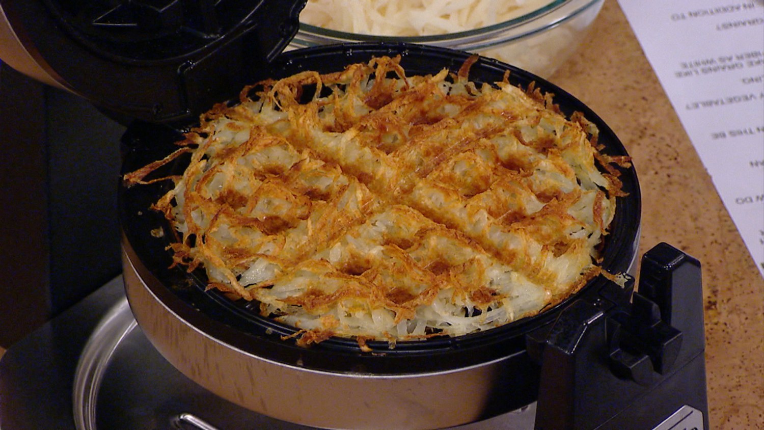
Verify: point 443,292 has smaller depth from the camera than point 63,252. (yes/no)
yes
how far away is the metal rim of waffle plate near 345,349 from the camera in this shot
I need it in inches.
17.3 inches
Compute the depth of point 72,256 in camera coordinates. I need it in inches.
22.6 inches
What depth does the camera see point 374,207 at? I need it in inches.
19.8 inches
